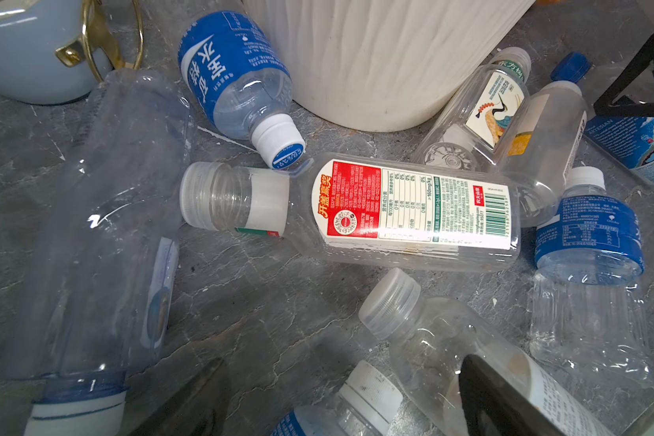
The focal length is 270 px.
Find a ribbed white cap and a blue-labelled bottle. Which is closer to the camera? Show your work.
Ribbed white cap: at (372, 394), depth ~ 13.6 cm
Blue-labelled bottle: at (235, 74), depth ~ 16.0 cm
Comparison: 13.6 < 16.0
Answer: ribbed white cap
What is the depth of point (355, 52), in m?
0.170
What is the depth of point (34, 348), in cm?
11.1
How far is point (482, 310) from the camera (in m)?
0.217
